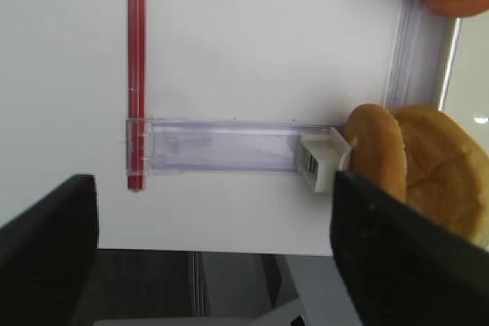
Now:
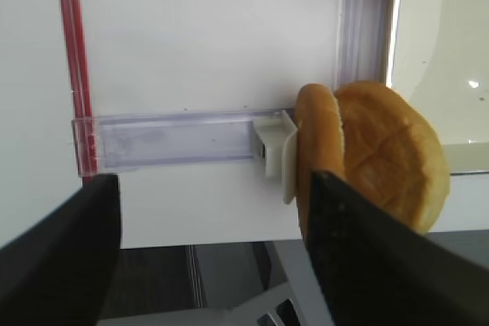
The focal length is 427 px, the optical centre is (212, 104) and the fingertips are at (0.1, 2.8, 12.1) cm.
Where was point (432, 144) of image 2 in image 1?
[488, 173]
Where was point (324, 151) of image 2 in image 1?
[389, 171]
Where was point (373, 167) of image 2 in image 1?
[424, 191]
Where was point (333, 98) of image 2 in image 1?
[394, 120]
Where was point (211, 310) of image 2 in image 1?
[234, 318]
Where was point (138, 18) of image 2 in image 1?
[200, 26]
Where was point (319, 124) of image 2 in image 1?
[384, 145]
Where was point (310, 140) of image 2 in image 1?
[372, 159]
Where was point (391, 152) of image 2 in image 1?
[445, 177]
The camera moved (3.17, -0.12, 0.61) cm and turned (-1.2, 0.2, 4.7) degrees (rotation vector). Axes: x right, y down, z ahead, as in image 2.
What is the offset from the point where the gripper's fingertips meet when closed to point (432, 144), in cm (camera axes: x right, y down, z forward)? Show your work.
Match in image 1: (488, 173)
Lens distortion: small
With the camera's turn undone = (488, 173) rotated by (1.2, -0.2, -4.7) degrees = (490, 141)
Shift in x = 490 − 432 = 58 px
Pixels from centre = 490 − 212 = 278 px
Depth = (focal length × move right − pixels from centre × move ahead) ÷ shift = (427 × 3.17 − 278 × 0.61) ÷ 58 = (1353.59 − 169.58) ÷ 58 = 1184.01 ÷ 58 = 20.4 cm
Right of the camera ≈ 10.4 cm
Down from the camera ≈ 1.9 cm
Offset = (right, down, depth) − fingertips = (10.4, 1.9, 20.4) − (0.1, 2.8, 12.1) = (10.3, -0.9, 8.3) cm
Is that point where the fingertips would close? no
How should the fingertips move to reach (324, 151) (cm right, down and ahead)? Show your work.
Match in image 1: (389, 171)
Lens distortion: small
With the camera's turn undone = (389, 171) rotated by (1.2, -0.2, -4.7) degrees = (391, 147)
Shift in x = 391 − 324 = 67 px
Pixels from centre = 391 − 212 = 179 px
Depth = (focal length × move right − pixels from centre × move ahead) ÷ shift = (427 × 3.17 − 179 × 0.61) ÷ 67 = (1353.59 − 109.19) ÷ 67 = 1244.4 ÷ 67 = 18.6 cm
Right of the camera = (x − centre x) × depth ÷ focal length = (324 − 212) × 18.6 ÷ 427 = 4.9 cm
Down from the camera = (y − centre y) × depth ÷ focal length = (151 − 104) × 18.6 ÷ 427 = 2.0 cm
Offset = (right, down, depth) − fingertips = (4.9, 2.0, 18.6) − (0.1, 2.8, 12.1) = (4.8, -0.8, 6.5) cm
Is that point where the fingertips would close? no
